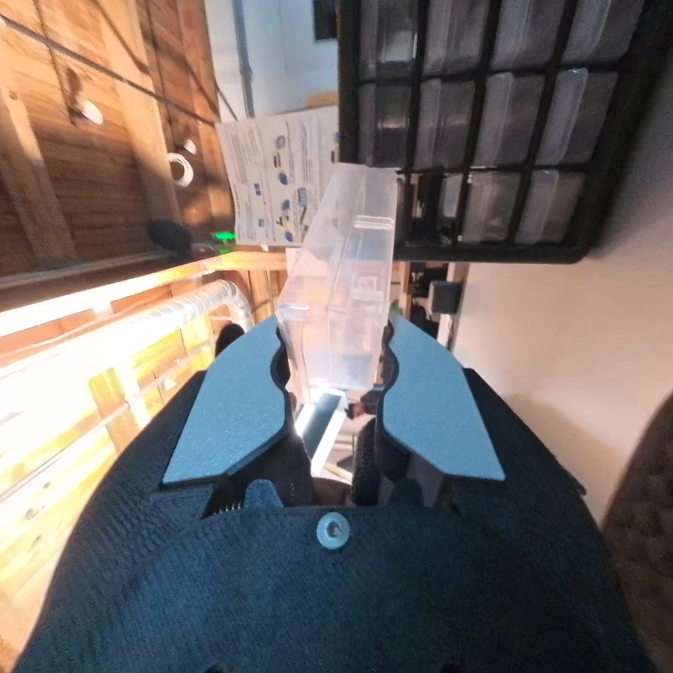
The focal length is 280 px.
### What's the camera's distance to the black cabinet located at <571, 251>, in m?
0.235

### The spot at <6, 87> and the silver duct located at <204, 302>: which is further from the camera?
silver duct located at <204, 302>

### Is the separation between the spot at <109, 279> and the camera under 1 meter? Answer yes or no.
no

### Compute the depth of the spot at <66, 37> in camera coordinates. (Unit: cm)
224.6

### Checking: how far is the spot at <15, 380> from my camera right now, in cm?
143.6

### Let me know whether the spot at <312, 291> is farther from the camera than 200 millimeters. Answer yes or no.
no

